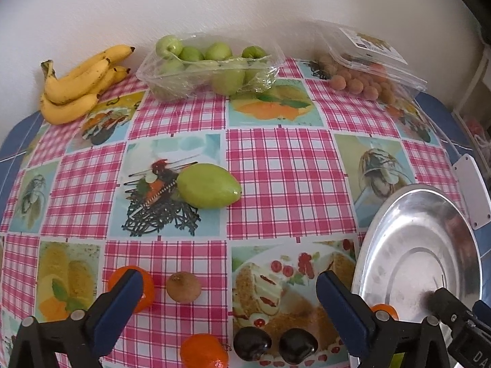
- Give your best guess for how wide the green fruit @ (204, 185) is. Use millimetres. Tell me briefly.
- roughly 52mm
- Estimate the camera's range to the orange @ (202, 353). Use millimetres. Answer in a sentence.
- That's 117mm.
